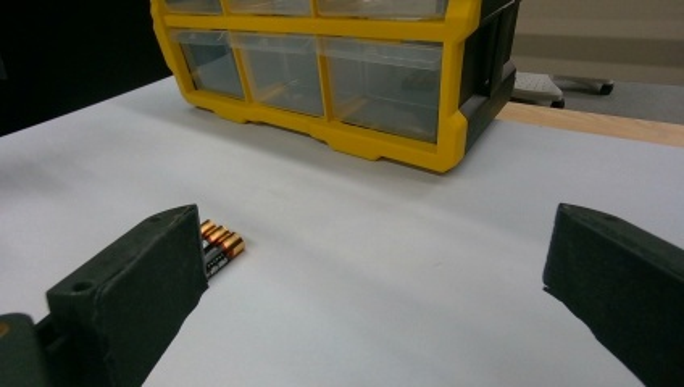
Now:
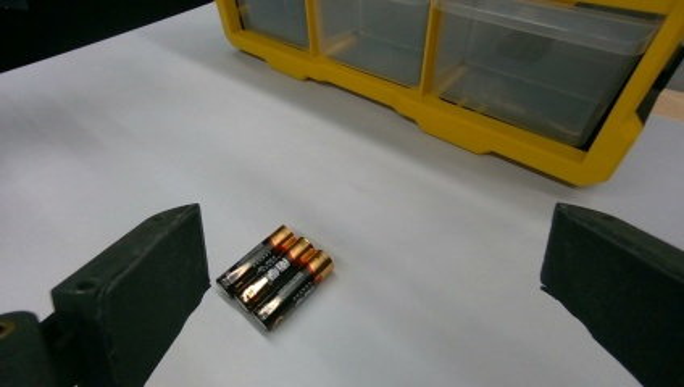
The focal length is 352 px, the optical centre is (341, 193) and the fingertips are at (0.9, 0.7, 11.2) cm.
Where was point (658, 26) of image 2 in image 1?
[442, 49]
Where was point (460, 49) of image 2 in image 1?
[359, 86]
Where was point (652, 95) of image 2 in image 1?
[475, 99]
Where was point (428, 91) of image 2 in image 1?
[332, 117]
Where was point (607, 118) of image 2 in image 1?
[439, 116]
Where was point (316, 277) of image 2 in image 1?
[229, 252]
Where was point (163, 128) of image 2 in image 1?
[125, 169]
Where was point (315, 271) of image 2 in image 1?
[228, 247]
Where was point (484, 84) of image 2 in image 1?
[378, 109]
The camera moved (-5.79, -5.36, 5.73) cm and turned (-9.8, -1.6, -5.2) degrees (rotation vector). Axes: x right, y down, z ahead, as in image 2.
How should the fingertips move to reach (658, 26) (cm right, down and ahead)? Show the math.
Same point in image 1: (442, 49)
Lens distortion: small
With the camera's turn undone = (442, 49) rotated by (9.8, 1.6, 5.2) degrees = (479, -17)
Disparity in x = 479 - 658 = -179 px
Pixels from centre = 479 - 341 = 138 px
Depth = (focal length * move right - pixels from centre * move ahead) / disparity = (352 * (-5.79) - 138 * 5.73) / (-179) = (-2038.08 - 790.74) / (-179) = -2828.82 / (-179) = 15.8 cm
Right of the camera: about 14.4 cm
Down from the camera: about -7.5 cm
Offset = (right, down, depth) - fingertips = (14.4, -7.5, 15.8) - (0.9, 0.7, 11.2) = (13.5, -8.2, 4.6) cm
Is that point where the fingertips would close? no
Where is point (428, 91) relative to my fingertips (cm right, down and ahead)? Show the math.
Same point in image 1: (332, 117)
Lens distortion: small
With the camera's turn undone = (332, 117) rotated by (9.8, 1.6, 5.2) degrees = (352, 51)
Disparity in x = 352 - 428 = -76 px
Pixels from centre = 352 - 341 = 11 px
Depth = (focal length * move right - pixels from centre * move ahead) / disparity = (352 * (-5.79) - 11 * 5.73) / (-76) = (-2038.08 - 63.03) / (-76) = -2101.11 / (-76) = 27.6 cm
Right of the camera = (x - centre x) * depth / focal length = (428 - 341) * 27.6 / 352 = 6.8 cm
Down from the camera = (y - centre y) * depth / focal length = (91 - 193) * 27.6 / 352 = -8.0 cm
Offset = (right, down, depth) - fingertips = (6.8, -8.0, 27.6) - (0.9, 0.7, 11.2) = (5.9, -8.7, 16.4) cm
Is that point where the fingertips would close? no
